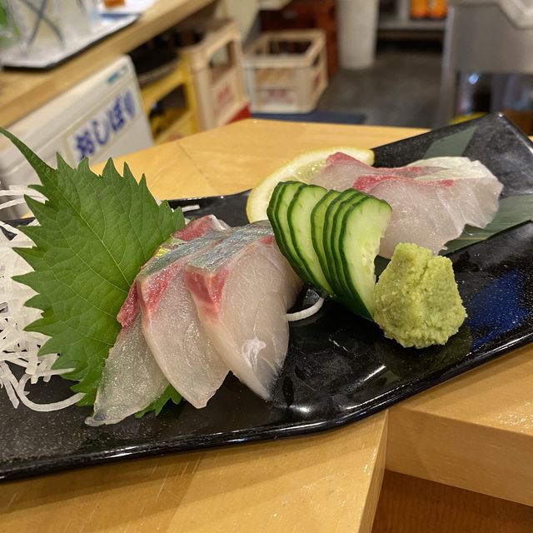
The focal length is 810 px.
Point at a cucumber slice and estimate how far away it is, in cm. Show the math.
Location: (361, 250)
Opposite edges: (356, 313), (366, 195)
Span in pixels = sqrt((366 - 356)^2 + (313 - 195)^2) = 118 px
Physical span: about 3.7 cm
Depth = focal length * physical span / span in pixels = 810 * 3.7 / 118 = 25.4 cm
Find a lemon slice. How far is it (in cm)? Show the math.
Location: (296, 175)
Opposite edges: (246, 201), (365, 148)
Span in pixels = sqrt((365 - 246)^2 + (201 - 148)^2) = 130 px
Physical span: about 5.1 cm
Depth = focal length * physical span / span in pixels = 810 * 5.1 / 130 = 31.8 cm
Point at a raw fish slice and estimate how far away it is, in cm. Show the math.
Location: (134, 351)
Opposite edges: (107, 422), (197, 219)
Span in pixels = sqrt((197 - 107)^2 + (422 - 219)^2) = 222 px
Physical span: about 6.8 cm
Depth = focal length * physical span / span in pixels = 810 * 6.8 / 222 = 24.8 cm
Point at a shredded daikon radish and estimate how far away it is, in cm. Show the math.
Location: (306, 311)
Opposite edges: (288, 320), (323, 302)
Span in pixels = sqrt((323 - 288)^2 + (320 - 302)^2) = 39 px
Physical span: about 1.3 cm
Depth = focal length * physical span / span in pixels = 810 * 1.3 / 39 = 27.0 cm
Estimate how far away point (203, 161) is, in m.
0.375
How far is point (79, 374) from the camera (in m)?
0.249
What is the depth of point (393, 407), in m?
0.242
